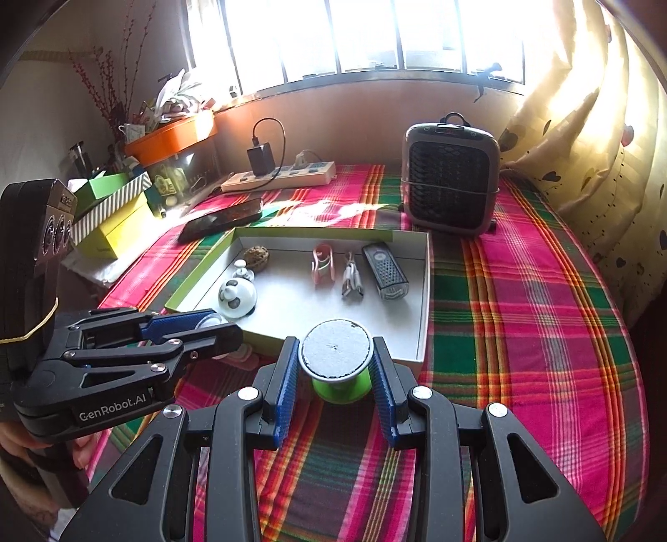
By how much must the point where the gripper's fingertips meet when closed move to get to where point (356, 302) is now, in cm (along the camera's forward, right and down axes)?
(10.8, 2.2, -1.6)

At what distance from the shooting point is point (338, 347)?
0.110 m

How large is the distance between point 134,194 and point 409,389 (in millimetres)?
592

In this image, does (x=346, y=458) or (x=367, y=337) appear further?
(x=346, y=458)

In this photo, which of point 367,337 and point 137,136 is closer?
point 367,337

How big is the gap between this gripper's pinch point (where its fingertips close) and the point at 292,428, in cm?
8.1

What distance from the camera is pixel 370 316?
22.2cm

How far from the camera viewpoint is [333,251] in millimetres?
291

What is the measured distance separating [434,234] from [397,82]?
14.68 inches

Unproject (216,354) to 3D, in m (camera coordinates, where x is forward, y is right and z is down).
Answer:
(0.135, -0.067, 0.043)

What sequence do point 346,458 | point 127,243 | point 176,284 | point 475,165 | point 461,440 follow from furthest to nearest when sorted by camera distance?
point 127,243 → point 176,284 → point 475,165 → point 346,458 → point 461,440

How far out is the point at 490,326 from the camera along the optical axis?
190 mm

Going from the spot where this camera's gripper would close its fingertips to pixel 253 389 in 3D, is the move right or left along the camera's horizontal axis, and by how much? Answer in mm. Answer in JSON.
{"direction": "left", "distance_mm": 28}

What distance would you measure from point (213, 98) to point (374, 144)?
0.445 m

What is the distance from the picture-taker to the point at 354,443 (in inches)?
5.76

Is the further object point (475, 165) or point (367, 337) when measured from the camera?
point (475, 165)

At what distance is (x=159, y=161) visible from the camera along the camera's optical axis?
51.0 centimetres

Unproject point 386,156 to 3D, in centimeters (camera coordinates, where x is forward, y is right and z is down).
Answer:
(53.0, 12.4, -28.0)

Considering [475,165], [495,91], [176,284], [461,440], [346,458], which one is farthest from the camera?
[495,91]

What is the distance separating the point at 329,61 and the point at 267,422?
0.650m

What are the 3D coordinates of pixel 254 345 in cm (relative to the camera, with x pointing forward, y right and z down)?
(19.5, -6.2, 5.3)

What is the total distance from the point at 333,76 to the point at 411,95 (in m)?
0.178

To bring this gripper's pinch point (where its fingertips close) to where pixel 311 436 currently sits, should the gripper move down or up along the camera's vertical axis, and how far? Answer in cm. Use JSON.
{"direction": "down", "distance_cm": 7.2}

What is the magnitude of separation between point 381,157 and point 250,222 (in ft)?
1.116

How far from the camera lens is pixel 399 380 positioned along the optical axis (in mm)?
86

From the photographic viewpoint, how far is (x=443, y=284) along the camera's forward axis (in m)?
0.238

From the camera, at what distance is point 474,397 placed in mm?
152
